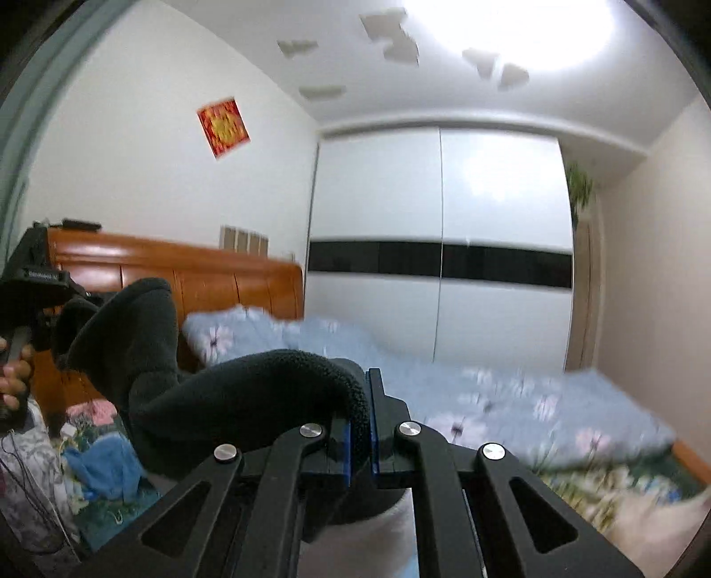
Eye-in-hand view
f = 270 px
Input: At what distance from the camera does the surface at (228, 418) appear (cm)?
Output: Looks like 10.3 cm.
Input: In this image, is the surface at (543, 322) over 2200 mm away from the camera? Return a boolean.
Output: False
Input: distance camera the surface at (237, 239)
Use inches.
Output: That's 60.1 in.
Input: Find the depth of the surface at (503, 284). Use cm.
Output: Its depth is about 171.8 cm.
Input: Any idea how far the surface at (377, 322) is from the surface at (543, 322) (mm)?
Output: Around 1265 mm.
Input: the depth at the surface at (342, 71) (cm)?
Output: Around 148.7 cm.
